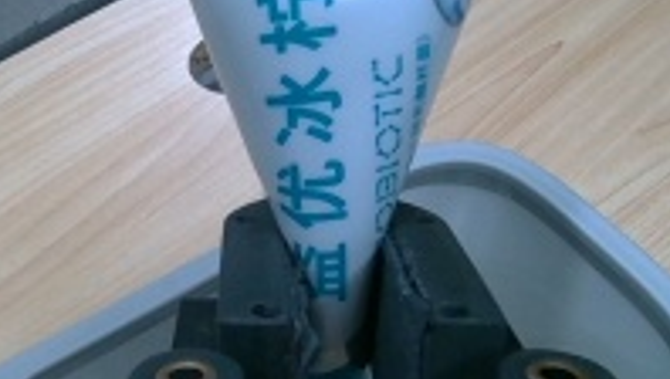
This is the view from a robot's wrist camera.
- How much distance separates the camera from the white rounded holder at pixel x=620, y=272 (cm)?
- 14.0 centimeters
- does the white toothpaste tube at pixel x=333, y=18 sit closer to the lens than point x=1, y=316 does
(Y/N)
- Y
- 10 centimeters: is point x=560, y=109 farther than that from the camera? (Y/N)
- Y
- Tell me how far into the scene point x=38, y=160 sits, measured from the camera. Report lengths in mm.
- 308 millimeters
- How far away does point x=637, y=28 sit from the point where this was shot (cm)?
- 35.9 centimeters
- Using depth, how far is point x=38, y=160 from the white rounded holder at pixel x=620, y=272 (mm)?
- 249 millimeters
